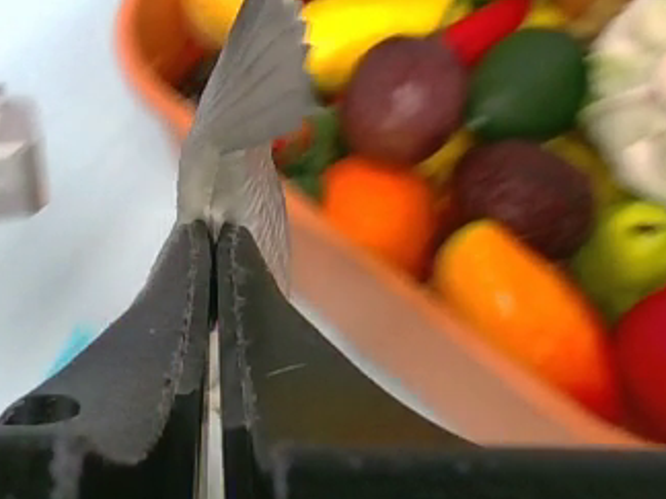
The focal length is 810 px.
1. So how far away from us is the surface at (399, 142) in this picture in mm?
376mm.
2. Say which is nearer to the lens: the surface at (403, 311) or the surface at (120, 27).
The surface at (403, 311).
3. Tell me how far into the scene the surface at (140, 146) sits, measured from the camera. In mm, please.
587mm.
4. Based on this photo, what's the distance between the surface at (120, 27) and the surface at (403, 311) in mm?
209mm.
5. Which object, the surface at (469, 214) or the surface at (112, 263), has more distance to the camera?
The surface at (112, 263).
